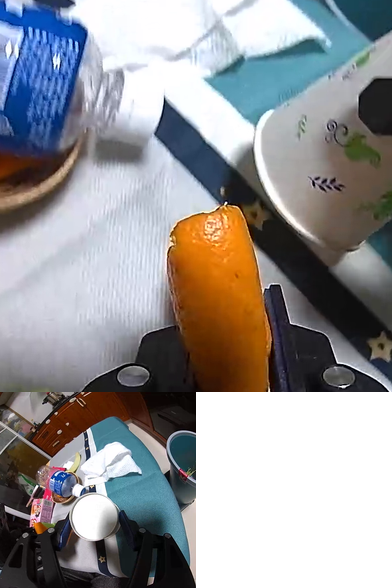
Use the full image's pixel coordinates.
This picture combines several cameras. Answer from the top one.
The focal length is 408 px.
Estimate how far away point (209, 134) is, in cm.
21.6
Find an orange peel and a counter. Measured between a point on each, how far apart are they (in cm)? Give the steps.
Orange peel: at (221, 319), depth ≈ 7.1 cm
Counter: at (58, 272), depth ≈ 17.1 cm
Gap in the image plane ≈ 7.7 cm
Depth gap = 17.1 - 7.1 = 10.0 cm
Straight-line distance = √(gap in the image plane² + depth gap²) = √(7.7² + 10.0²) = 12.6 cm
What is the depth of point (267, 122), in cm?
17.3
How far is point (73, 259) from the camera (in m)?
0.175
